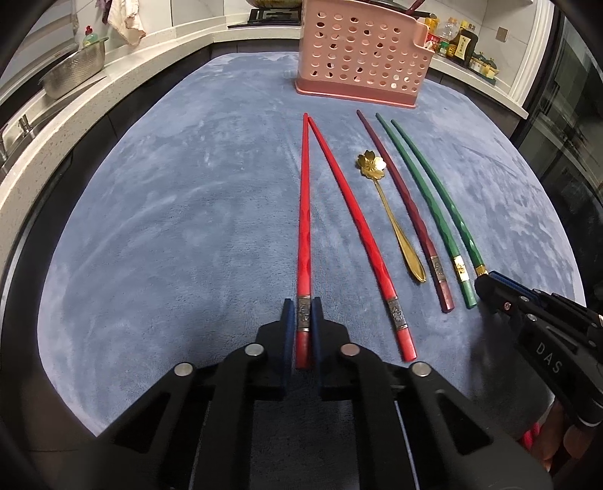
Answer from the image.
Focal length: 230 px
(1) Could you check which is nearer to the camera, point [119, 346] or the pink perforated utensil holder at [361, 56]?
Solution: Point [119, 346].
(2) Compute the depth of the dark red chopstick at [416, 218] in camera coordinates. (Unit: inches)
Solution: About 6in from the camera.
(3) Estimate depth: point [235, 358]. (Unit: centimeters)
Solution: Approximately 7cm.
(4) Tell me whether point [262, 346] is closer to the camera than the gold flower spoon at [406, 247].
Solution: yes
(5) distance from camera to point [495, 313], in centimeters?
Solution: 12cm or so.
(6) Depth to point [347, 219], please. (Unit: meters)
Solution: That's 0.16m.
